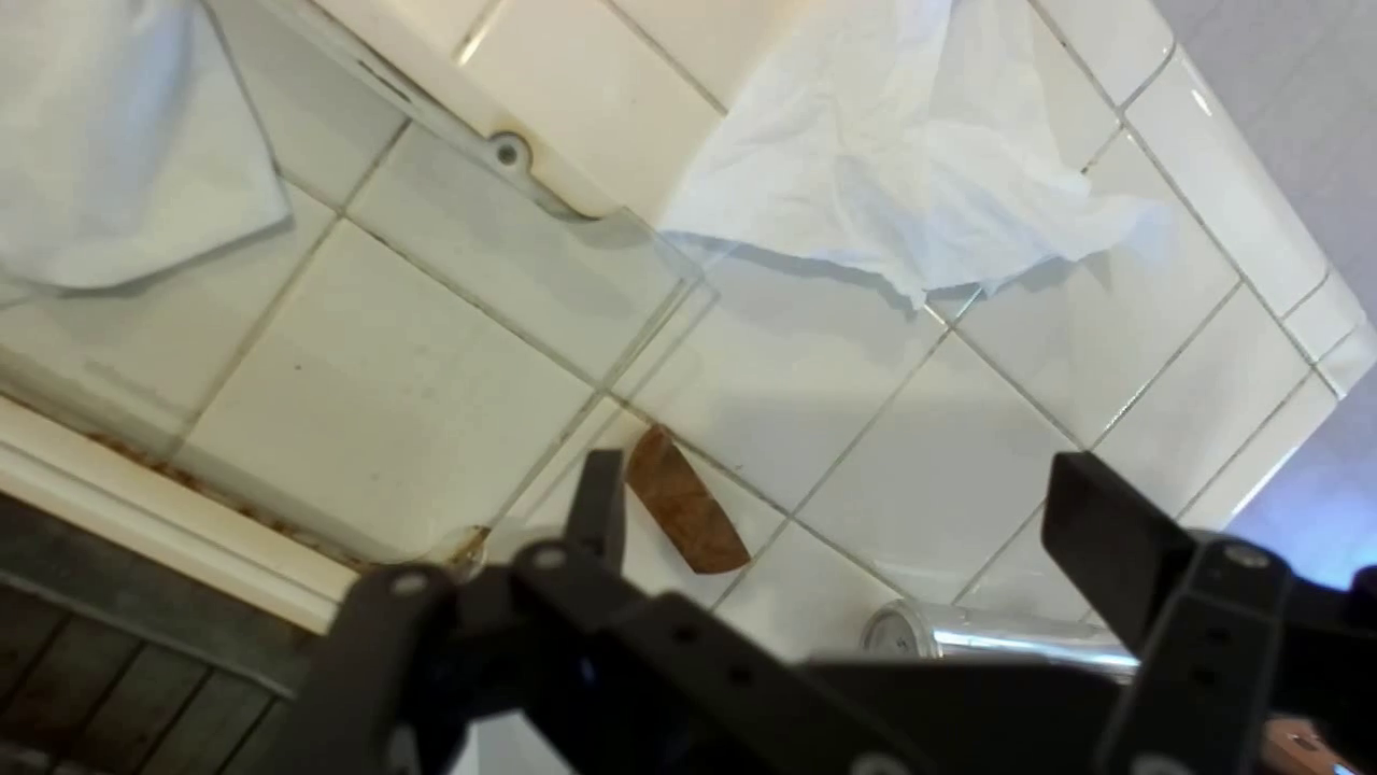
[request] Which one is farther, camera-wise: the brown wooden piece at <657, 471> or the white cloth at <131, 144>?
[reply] The brown wooden piece
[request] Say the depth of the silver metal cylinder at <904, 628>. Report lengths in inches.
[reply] Roughly 14.6 inches
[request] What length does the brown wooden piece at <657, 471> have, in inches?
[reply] Roughly 2.7 inches
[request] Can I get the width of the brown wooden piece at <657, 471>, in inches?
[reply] Roughly 1.0 inches
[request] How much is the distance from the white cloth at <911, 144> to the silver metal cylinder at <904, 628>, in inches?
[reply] Roughly 8.7 inches
